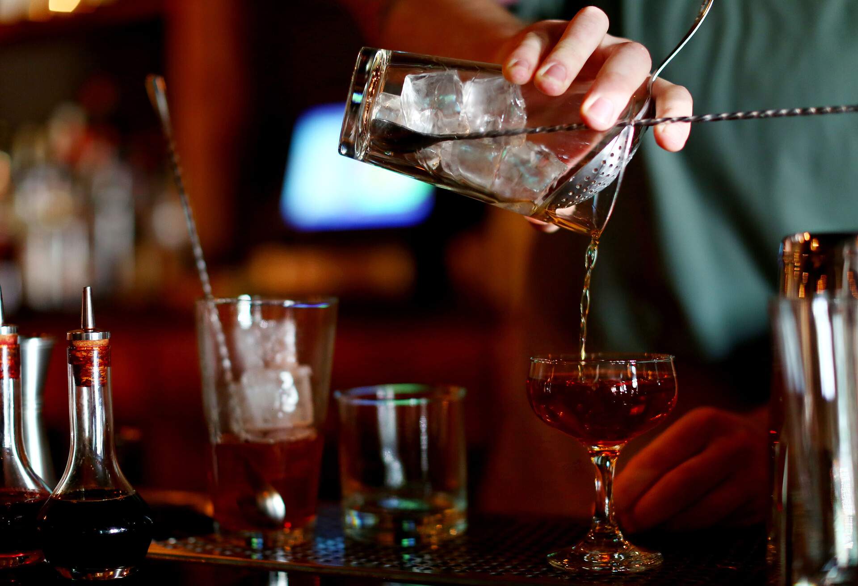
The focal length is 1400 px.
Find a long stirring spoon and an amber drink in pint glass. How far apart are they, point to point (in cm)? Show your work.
Long stirring spoon: pixel (259, 487), depth ≈ 85.0 cm
Amber drink in pint glass: pixel (265, 409), depth ≈ 85.6 cm
Difference in the image plane ≈ 4.7 cm
Depth difference = 85.6 - 85.0 = 0.6 cm
Total distance = sqrt(difference in the image plane^2 + depth difference^2) = sqrt(4.7^2 + 0.6^2) = 4.7 cm
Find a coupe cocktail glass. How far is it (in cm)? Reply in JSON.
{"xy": [603, 431], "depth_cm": 79.0}
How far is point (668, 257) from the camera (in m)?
1.17
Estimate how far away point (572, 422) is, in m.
0.80
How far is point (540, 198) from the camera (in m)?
0.79
